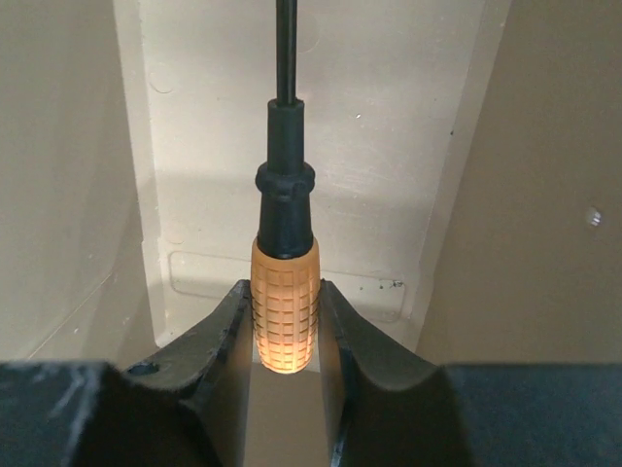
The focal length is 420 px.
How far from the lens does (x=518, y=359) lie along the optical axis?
158 mm

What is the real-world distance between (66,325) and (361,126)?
0.185 metres

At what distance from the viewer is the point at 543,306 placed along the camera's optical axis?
142 mm

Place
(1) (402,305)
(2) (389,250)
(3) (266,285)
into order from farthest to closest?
(1) (402,305)
(2) (389,250)
(3) (266,285)

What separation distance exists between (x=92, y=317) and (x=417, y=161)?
0.201m

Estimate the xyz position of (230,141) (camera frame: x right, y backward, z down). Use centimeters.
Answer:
(-4.7, -24.0, -5.3)

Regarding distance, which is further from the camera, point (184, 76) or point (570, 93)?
point (184, 76)

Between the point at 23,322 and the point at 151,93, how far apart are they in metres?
0.135

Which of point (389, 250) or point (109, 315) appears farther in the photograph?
point (389, 250)

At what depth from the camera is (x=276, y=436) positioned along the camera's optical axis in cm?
27.1

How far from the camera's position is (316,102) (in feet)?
0.740

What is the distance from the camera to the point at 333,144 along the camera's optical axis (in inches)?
9.32

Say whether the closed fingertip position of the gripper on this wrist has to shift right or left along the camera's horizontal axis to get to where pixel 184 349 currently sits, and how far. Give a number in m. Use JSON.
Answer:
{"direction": "left", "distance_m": 0.018}

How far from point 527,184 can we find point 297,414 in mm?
210

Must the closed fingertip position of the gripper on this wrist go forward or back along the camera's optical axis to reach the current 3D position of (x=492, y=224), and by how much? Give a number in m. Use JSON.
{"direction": "forward", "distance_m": 0.042}

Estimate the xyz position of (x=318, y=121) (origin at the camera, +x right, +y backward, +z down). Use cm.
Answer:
(0.4, -23.1, -6.2)

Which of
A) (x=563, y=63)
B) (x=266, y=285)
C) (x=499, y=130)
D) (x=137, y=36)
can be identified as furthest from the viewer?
(x=137, y=36)

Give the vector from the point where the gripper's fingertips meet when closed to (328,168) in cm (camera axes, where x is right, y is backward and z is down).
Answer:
(1.8, -9.5, -5.6)

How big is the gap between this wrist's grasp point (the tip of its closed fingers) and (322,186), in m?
0.112

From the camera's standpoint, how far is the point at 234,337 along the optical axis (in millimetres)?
93

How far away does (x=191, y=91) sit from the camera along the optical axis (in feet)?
0.748

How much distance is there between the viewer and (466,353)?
0.211 meters

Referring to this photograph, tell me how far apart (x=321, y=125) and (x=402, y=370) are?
18.1 cm

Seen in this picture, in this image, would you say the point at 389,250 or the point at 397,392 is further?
the point at 389,250

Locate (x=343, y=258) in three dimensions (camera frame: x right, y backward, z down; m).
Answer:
(0.021, -0.276, 0.016)

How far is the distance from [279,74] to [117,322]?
0.212 meters

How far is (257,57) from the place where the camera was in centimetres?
21.6
